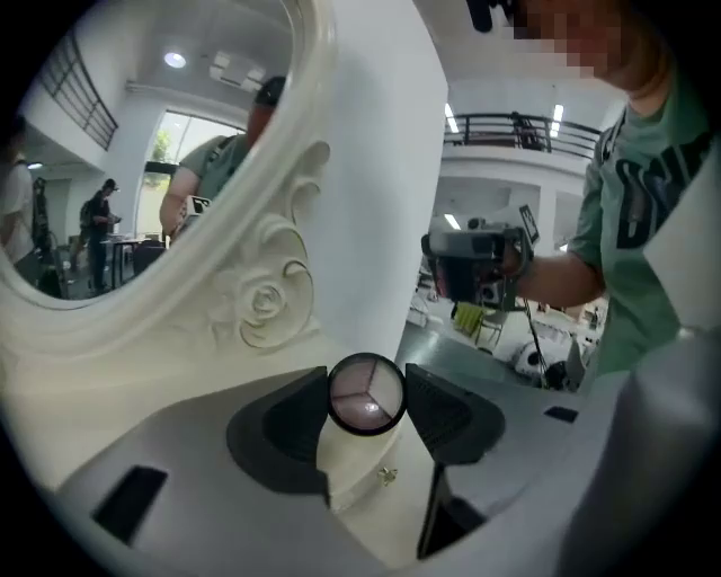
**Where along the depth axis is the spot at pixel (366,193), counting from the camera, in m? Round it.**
0.34 m

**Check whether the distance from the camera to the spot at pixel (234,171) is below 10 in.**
yes

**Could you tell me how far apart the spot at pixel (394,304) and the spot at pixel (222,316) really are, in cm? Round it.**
54 cm

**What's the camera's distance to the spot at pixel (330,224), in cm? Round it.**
29 cm

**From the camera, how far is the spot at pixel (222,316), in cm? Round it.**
16 cm

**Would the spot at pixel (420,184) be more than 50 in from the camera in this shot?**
no

